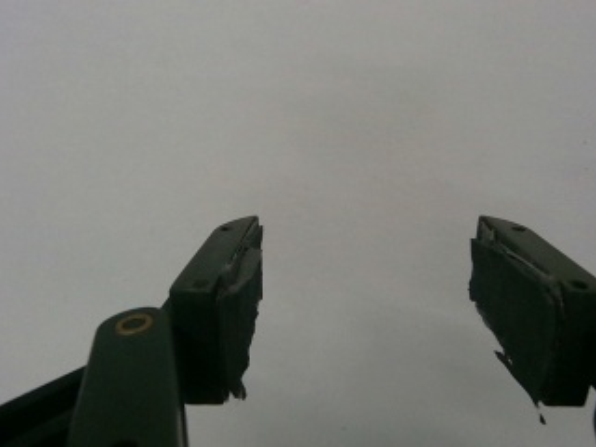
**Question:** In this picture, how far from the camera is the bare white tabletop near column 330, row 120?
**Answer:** Approx. 19.3 cm

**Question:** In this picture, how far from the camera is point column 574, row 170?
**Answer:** Approx. 16.0 cm

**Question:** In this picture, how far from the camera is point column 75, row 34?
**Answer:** Approx. 25.2 cm

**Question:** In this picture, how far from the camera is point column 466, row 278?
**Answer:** Approx. 15.9 cm

